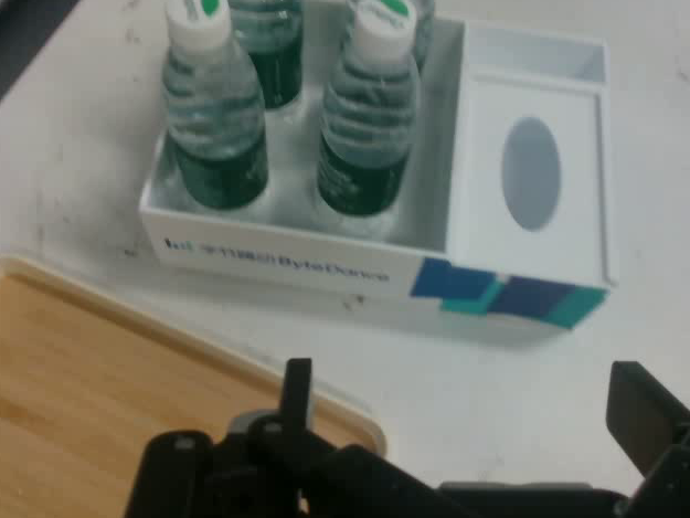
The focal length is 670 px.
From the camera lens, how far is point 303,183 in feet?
1.657

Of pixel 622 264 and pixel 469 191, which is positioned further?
pixel 622 264

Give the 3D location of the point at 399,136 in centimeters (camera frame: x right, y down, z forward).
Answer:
(3.2, -7.2, 39.1)

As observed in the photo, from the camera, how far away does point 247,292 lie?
0.470 m

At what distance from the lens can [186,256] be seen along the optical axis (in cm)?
45.6

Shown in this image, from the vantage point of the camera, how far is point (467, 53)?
469 millimetres

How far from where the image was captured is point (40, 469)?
41.0cm

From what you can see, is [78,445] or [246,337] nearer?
[78,445]

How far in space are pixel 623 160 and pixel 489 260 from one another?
198 mm

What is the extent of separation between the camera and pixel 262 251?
0.432 meters

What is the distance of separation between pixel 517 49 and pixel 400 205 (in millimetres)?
144

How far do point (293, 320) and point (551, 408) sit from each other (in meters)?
0.183

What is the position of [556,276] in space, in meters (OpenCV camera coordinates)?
(0.130, 0.011, 0.410)

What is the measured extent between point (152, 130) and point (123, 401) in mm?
211

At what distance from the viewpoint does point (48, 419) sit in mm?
423

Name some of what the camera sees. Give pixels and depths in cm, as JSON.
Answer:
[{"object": "box", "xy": [325, 271], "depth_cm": 44.5}, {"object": "bottles", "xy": [219, 138], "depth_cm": 38.6}, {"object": "oval-cut insert", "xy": [533, 171], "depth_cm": 44.0}]

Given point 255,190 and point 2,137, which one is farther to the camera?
point 2,137

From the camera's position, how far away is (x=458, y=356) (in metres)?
0.460
